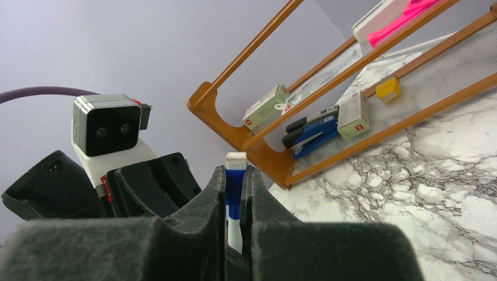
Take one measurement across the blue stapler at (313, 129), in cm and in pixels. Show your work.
Real span ≈ 14.5 cm
Edge pixels: (286, 146), (337, 115)
Apparent span = √((337 - 286)² + (146 - 115)²) = 60 px
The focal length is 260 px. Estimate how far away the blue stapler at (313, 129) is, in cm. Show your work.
Depth = focal length × real span / apparent span = 260 × 14.5 / 60 = 62.8 cm
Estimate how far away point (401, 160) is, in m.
0.390
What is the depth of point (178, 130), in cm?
64.8
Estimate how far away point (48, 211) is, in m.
0.211
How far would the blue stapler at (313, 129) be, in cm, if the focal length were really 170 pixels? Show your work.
Depth = focal length × real span / apparent span = 170 × 14.5 / 60 = 41.1 cm
